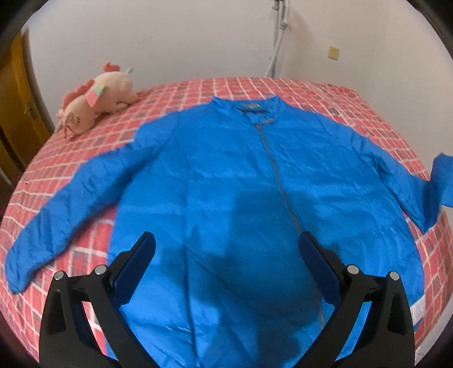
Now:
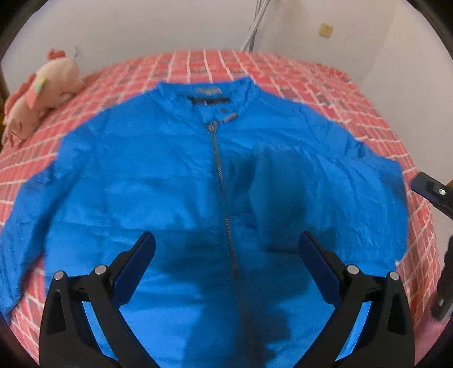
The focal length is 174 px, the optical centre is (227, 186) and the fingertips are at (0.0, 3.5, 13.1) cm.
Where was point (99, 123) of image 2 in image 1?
[173, 118]
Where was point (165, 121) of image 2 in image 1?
[226, 121]
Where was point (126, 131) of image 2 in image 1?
[197, 125]
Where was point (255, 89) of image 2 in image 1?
[283, 104]
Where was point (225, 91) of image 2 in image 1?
[262, 106]
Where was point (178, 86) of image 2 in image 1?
[228, 101]
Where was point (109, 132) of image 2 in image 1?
[184, 124]
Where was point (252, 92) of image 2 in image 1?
[281, 106]
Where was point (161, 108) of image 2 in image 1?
[220, 113]
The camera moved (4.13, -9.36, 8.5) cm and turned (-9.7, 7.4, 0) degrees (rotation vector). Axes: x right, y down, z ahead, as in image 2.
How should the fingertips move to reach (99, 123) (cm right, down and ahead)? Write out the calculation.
Same point in image 1: (173, 118)
Lens distortion: too large to triangulate
Estimated depth: about 19.7 cm
Right of the camera: about -19.2 cm
Down from the camera: about -9.4 cm
From the fingertips = (right, down, depth) - fingertips = (-19.2, -9.4, 19.7) - (0.0, 3.5, 13.1) = (-19.2, -12.9, 6.6) cm
Is that point where the fingertips would close? no
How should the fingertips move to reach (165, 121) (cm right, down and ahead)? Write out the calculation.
Same point in image 1: (226, 121)
Lens distortion: too large to triangulate
Estimated depth: about 21.7 cm
Right of the camera: about -8.5 cm
Down from the camera: about -8.9 cm
From the fingertips = (right, down, depth) - fingertips = (-8.5, -8.9, 21.7) - (0.0, 3.5, 13.1) = (-8.5, -12.4, 8.6) cm
Is that point where the fingertips would close? no
